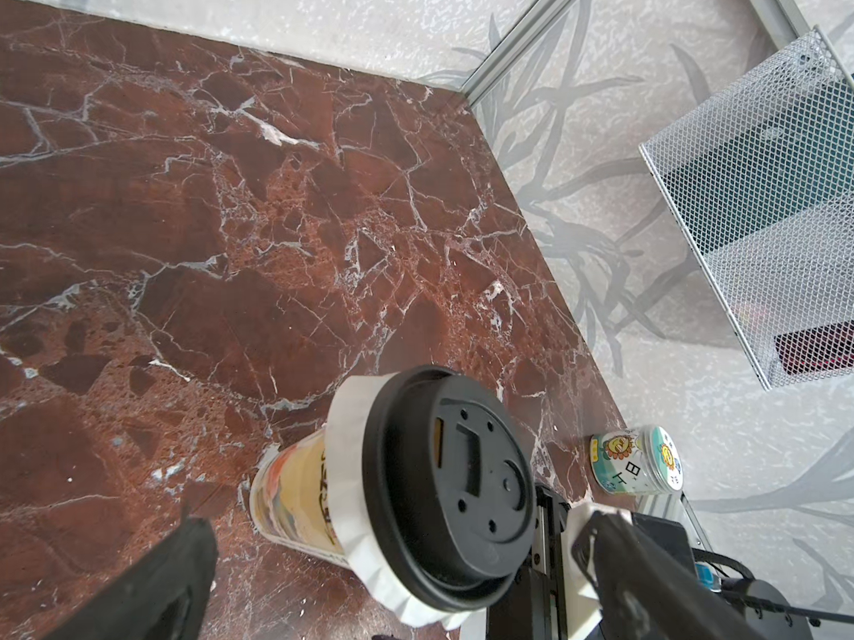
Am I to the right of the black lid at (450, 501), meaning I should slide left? No.
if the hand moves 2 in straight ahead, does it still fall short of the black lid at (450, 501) No.
